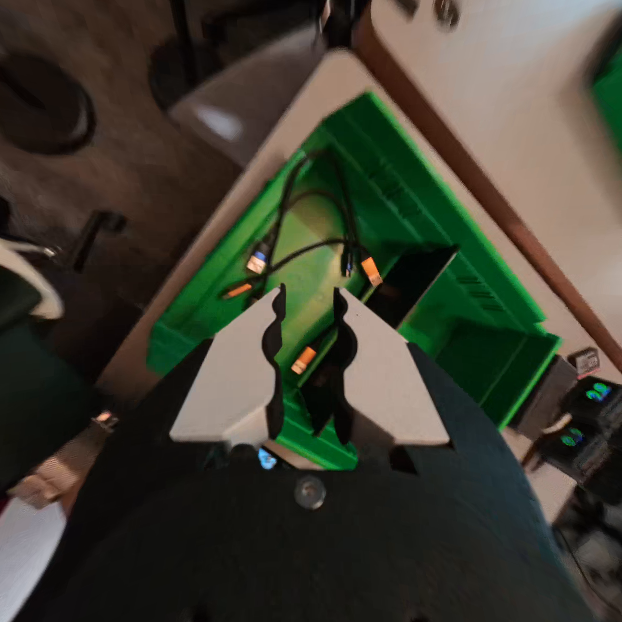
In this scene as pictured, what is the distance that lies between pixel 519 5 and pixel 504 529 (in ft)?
1.61

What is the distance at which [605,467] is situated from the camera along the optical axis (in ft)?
1.31

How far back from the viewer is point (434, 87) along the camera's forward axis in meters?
0.27

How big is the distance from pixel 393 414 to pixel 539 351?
272mm

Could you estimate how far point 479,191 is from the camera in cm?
33.3

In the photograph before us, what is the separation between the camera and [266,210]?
0.20 metres

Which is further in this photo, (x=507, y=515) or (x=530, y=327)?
(x=530, y=327)

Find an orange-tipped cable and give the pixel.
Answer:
(371, 269)

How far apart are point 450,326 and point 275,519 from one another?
34.4 cm

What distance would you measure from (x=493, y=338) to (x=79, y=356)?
1.623ft

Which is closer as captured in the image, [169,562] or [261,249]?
[169,562]

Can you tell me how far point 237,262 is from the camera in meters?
0.25

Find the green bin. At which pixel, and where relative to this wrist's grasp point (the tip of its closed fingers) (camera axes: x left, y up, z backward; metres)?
(420,188), offset (-0.082, 0.078, -0.043)

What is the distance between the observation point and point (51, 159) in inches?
29.16

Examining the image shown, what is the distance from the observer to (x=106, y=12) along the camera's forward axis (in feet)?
2.40

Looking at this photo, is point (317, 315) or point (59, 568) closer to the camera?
point (59, 568)

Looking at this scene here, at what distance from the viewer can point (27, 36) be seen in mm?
691

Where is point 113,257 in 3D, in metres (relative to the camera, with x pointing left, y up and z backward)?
(0.622, 0.169, -0.823)

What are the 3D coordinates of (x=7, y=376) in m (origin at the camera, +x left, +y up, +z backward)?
(0.184, -0.040, -0.159)
